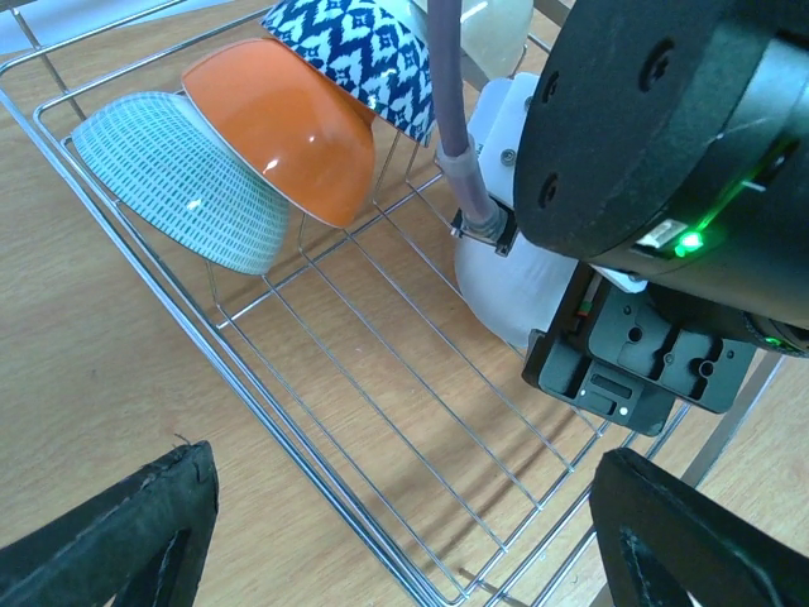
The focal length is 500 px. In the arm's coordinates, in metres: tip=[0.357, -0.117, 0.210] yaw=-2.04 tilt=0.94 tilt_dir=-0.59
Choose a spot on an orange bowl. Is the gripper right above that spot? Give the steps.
Orange bowl: at (285, 119)
Spot straight below the gripper: (347, 528)
Gap right in the picture ≈ -0.046 m
Gap up in the picture ≈ 0.163 m
Picture right, in the arm's axes = (cos(yaw), sin(yaw)) = (cos(-2.04), sin(-2.04)) = (-0.452, -0.892)
Picture up, in the arm's axes = (-sin(yaw), cos(yaw)) = (0.892, -0.452)
Move = gap right × picture right + gap up × picture up = -0.046 × (-0.452, -0.892) + 0.163 × (0.892, -0.452) = (0.166, -0.033) m
New position = tip + move = (0.357, -0.117) + (0.166, -0.033) = (0.523, -0.150) m
Distance to move = √(0.166² + (-0.033)²) = 0.169 m
Lined up (within 0.02 m)? 0.169 ≥ 0.02, so no
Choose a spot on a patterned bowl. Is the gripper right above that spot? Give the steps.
Patterned bowl: at (147, 146)
Spot straight below the gripper: (347, 528)
Gap right in the picture ≈ -0.099 m
Gap up in the picture ≈ 0.138 m
Picture right, in the arm's axes = (cos(yaw), sin(yaw)) = (cos(-2.04), sin(-2.04)) = (-0.452, -0.892)
Picture up, in the arm's axes = (-sin(yaw), cos(yaw)) = (0.892, -0.452)
Move = gap right × picture right + gap up × picture up = -0.099 × (-0.452, -0.892) + 0.138 × (0.892, -0.452) = (0.168, 0.026) m
New position = tip + move = (0.357, -0.117) + (0.168, 0.026) = (0.525, -0.091) m
Distance to move = √(0.168² + 0.026²) = 0.170 m
Lined up (within 0.02 m)? 0.170 ≥ 0.02, so no
